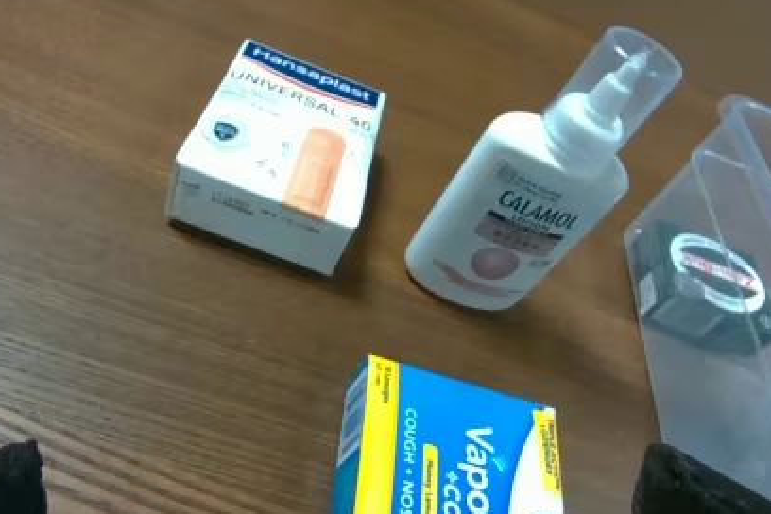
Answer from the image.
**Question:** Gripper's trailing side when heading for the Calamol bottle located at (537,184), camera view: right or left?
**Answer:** Left

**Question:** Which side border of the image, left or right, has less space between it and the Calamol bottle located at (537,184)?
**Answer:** Right

